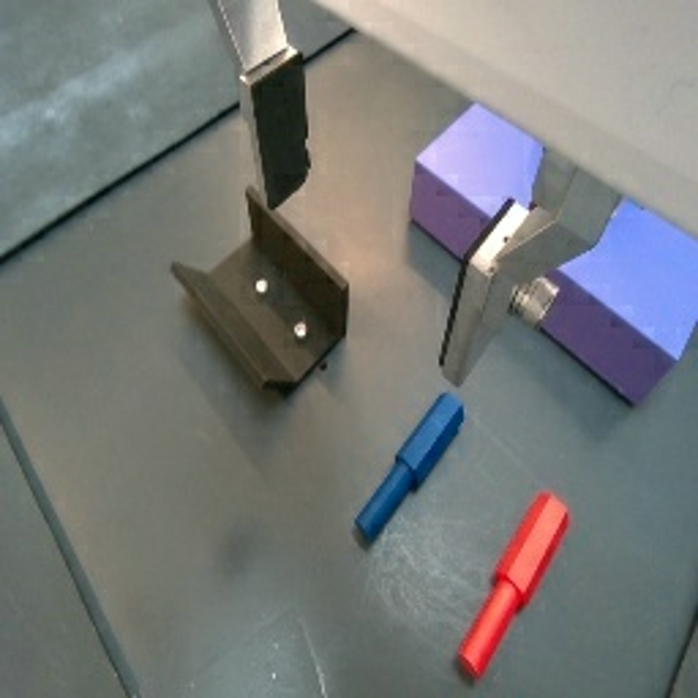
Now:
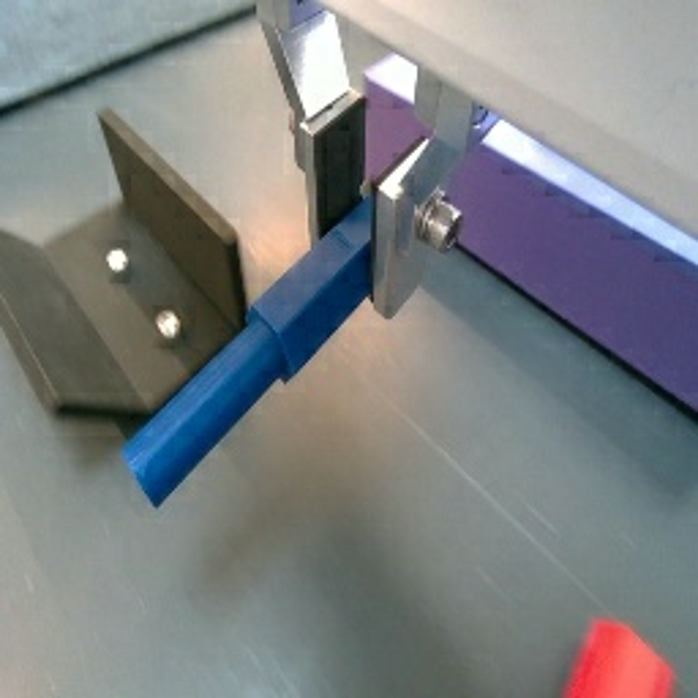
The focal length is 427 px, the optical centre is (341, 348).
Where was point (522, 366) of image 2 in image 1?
[510, 356]
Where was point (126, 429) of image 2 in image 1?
[282, 392]
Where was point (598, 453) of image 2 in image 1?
[551, 410]
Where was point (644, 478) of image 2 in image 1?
[575, 424]
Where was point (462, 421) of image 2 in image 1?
[473, 389]
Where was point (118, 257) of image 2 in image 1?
[262, 284]
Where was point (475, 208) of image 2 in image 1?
hidden
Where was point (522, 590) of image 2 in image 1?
[502, 480]
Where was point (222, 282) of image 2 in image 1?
[334, 306]
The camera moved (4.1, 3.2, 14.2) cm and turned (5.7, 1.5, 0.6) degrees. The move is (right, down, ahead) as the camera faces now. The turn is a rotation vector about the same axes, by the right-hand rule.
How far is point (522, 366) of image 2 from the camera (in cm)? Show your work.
Match in image 1: (510, 356)
Lens distortion: small
Without the rotation = (510, 356) rotated by (-5.7, -1.5, -0.6) degrees = (499, 397)
Parallax in y = 397 - 366 = 31 px
Pixels from centre = 397 - 348 = 49 px
Depth = (focal length * move down - pixels from centre * move ahead) / parallax = (427 * 3.2 - 49 * 14.2) / 31 = (1366.4 - 695.8) / 31 = 670.6 / 31 = 21.6 cm
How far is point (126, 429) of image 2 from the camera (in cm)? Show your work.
Match in image 1: (282, 392)
Lens distortion: small, but non-square pixels can throw off triangulation
Estimated depth ~ 18.9 cm
